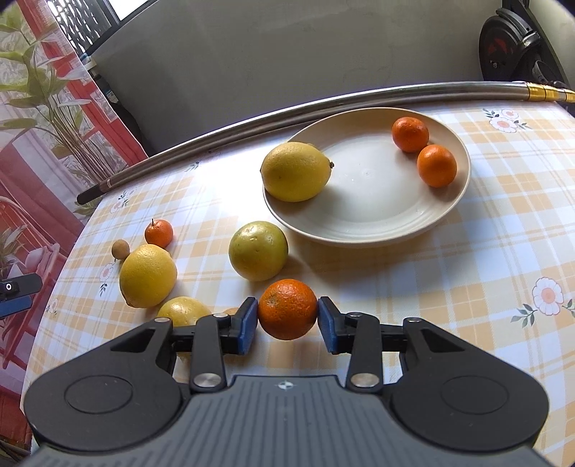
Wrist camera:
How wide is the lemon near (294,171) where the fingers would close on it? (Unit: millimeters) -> 57
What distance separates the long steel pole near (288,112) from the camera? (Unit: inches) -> 13.9
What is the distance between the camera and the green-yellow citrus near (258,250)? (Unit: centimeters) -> 19.2
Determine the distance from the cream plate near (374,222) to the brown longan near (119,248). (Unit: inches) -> 12.0
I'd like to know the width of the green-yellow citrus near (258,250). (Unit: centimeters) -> 4.7
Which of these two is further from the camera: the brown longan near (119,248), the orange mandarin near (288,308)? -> brown longan
